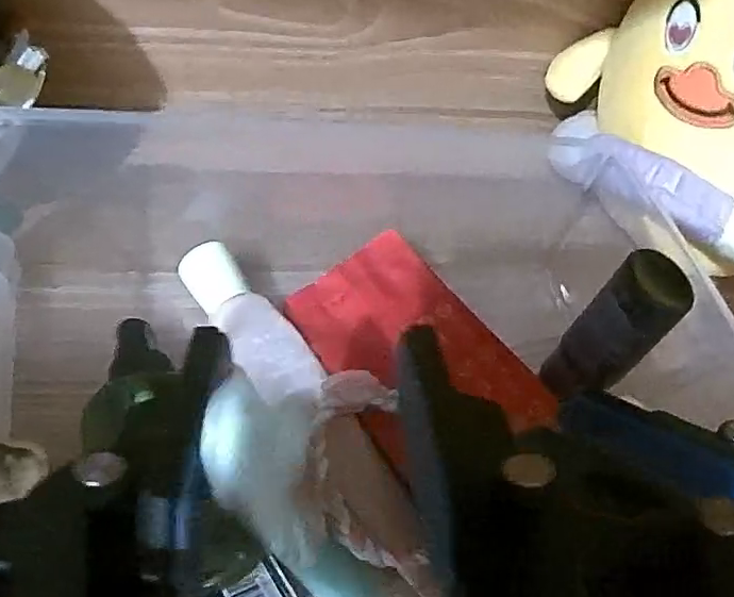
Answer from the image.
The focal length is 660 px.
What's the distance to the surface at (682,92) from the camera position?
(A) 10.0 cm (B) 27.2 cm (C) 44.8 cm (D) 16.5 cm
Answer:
(B) 27.2 cm
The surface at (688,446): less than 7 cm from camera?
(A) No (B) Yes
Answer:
(A) No
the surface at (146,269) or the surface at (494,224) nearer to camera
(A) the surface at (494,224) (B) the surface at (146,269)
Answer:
(B) the surface at (146,269)
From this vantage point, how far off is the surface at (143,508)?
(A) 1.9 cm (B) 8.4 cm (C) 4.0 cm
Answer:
(B) 8.4 cm
